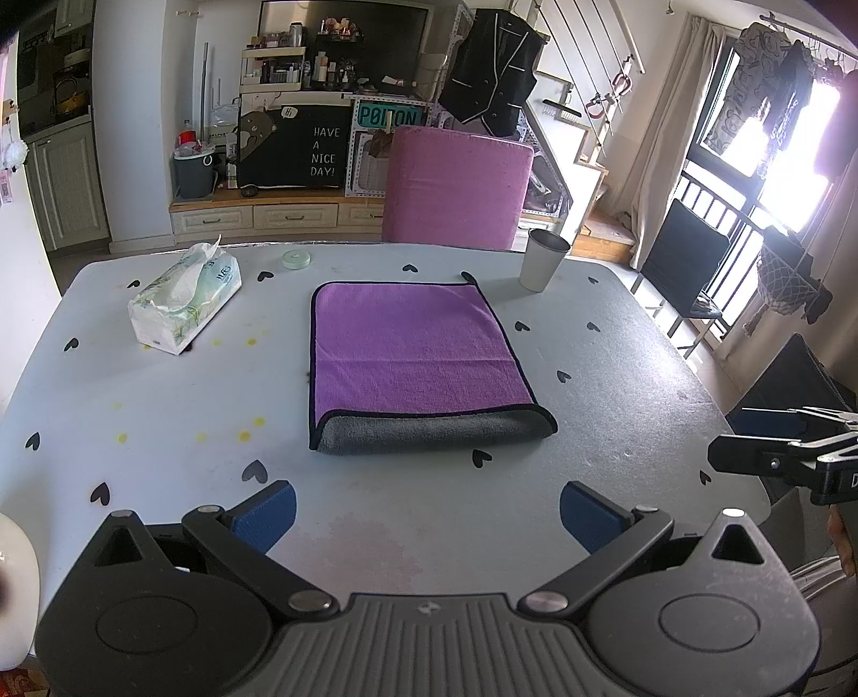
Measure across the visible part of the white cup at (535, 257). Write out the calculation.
Actual size ≈ 6.5 cm
Endpoints: (525, 250), (555, 270)
Size in the image = sqrt((555 - 525)^2 + (270 - 250)^2) = 36 px
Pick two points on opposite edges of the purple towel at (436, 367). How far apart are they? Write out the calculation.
Actual size ≈ 29.6 cm
Endpoints: (311, 367), (519, 367)
Size in the image = 519 - 311 = 208 px
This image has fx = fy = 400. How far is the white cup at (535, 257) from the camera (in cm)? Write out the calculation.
Depth = focal length * actual size / size in the image = 400 * 6.5 / 36 = 72.2 cm
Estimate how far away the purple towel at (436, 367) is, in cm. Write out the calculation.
Depth = focal length * actual size / size in the image = 400 * 29.6 / 208 = 56.9 cm
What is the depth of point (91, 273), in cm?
55.0
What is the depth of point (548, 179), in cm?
218.4
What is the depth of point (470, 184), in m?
1.875
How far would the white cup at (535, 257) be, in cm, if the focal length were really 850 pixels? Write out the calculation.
Depth = focal length * actual size / size in the image = 850 * 6.5 / 36 = 153.5 cm
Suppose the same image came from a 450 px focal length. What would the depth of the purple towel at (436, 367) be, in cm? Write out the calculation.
Depth = focal length * actual size / size in the image = 450 * 29.6 / 208 = 64.0 cm
